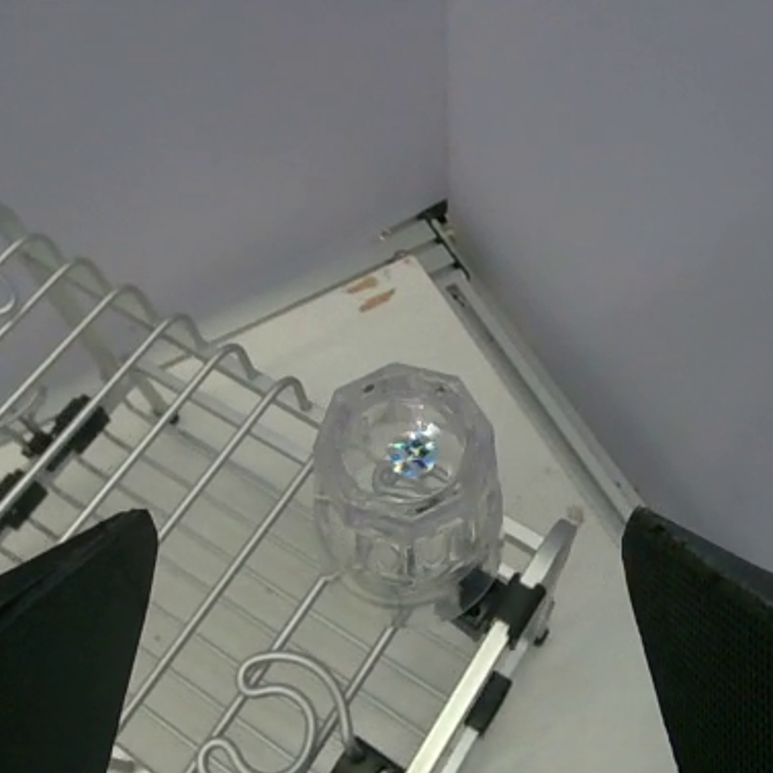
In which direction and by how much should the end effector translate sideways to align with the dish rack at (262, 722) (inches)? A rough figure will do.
left 3

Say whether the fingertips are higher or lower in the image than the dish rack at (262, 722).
higher

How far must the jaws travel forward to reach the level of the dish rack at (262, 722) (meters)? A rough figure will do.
0.08

